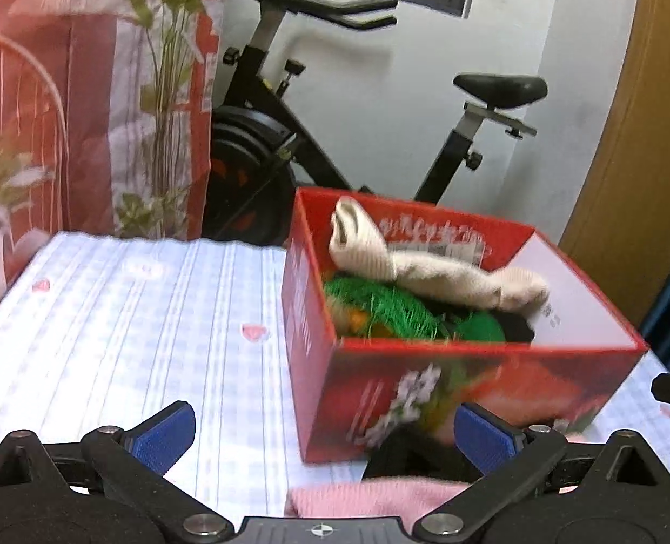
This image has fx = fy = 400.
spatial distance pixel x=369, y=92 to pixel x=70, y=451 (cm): 130.6
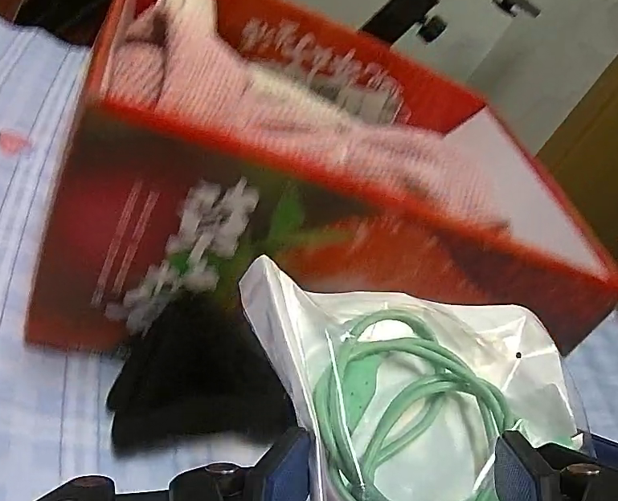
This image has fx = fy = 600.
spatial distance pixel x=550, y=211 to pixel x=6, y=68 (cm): 41.1
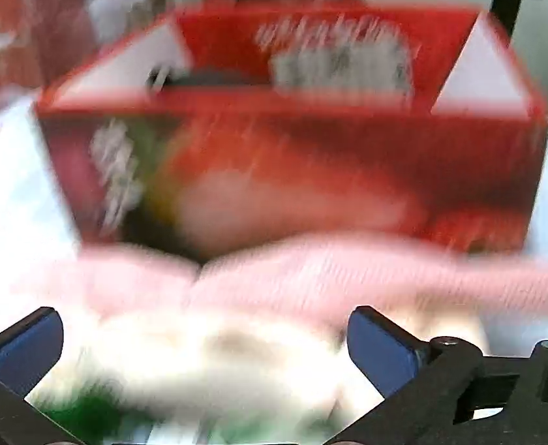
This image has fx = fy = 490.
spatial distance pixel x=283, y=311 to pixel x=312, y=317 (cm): 1.4
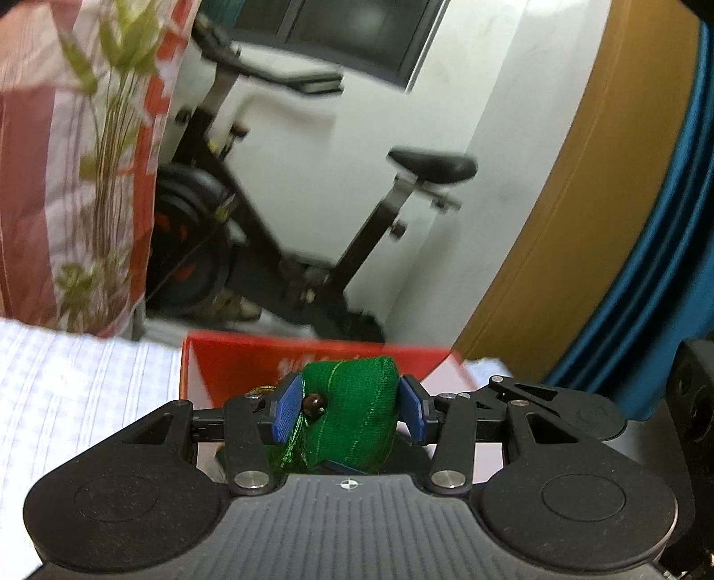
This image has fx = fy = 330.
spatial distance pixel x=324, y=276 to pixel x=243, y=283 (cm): 36.6
